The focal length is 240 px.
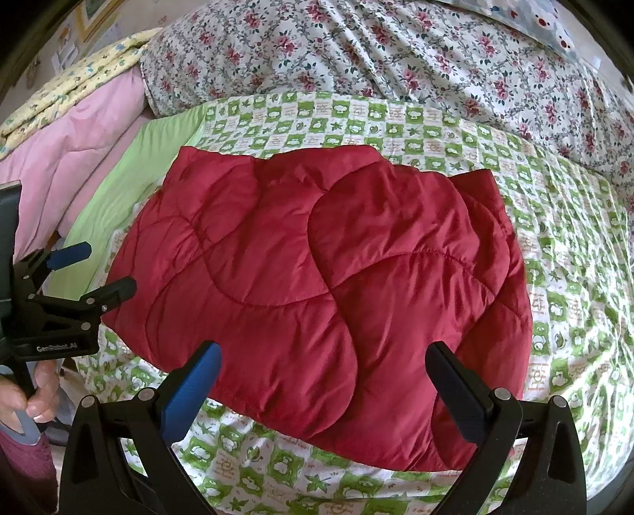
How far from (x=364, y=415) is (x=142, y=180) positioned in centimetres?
69.4

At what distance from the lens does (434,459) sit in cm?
12.3

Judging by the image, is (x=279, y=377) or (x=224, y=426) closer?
(x=279, y=377)

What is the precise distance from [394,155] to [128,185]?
26.44 inches

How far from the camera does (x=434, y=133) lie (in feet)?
1.282

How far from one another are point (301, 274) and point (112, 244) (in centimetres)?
45.7

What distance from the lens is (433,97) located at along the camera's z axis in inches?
15.17

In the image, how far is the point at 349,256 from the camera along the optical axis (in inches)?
7.25

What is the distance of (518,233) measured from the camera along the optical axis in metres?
0.266

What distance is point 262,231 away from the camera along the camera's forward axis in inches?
8.06

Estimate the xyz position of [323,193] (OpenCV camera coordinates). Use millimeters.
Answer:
(2, -74, 226)

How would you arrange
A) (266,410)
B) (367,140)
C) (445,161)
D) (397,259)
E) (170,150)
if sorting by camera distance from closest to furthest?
(266,410) → (397,259) → (445,161) → (367,140) → (170,150)

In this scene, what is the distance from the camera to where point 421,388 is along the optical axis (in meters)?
0.139

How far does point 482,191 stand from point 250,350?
268mm

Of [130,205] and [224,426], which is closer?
[224,426]

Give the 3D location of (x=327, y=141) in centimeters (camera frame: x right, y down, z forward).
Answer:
(1.1, -25.7, 43.6)

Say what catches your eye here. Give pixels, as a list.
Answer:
- checked sheet (555, 246)

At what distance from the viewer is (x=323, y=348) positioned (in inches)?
6.22
